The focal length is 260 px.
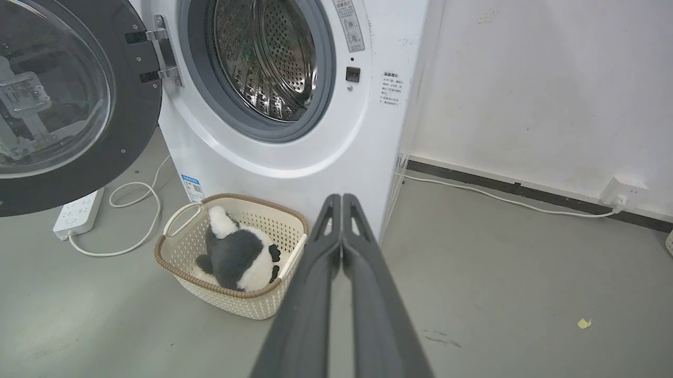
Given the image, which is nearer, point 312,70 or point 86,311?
point 86,311

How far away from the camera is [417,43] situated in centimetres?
34.0

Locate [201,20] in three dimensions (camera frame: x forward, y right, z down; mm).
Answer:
(510, -268, -333)

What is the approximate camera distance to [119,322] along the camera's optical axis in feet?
1.801

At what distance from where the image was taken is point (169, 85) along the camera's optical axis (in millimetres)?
578

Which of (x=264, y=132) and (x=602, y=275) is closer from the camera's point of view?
(x=264, y=132)

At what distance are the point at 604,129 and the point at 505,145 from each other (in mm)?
261

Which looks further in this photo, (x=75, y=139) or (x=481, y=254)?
(x=481, y=254)

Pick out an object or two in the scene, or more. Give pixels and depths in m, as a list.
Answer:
- power strip (79, 213): 0.771 m

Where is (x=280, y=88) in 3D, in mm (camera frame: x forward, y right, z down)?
(828, -174, -313)

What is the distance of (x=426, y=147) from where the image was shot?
97.8cm

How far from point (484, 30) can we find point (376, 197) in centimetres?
61.3

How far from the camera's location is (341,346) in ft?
1.747

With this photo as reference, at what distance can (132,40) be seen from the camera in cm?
47.4

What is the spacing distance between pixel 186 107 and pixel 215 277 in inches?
15.72

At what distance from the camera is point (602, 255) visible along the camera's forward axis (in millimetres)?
726

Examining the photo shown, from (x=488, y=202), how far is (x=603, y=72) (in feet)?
1.571

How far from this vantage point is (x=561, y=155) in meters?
0.814
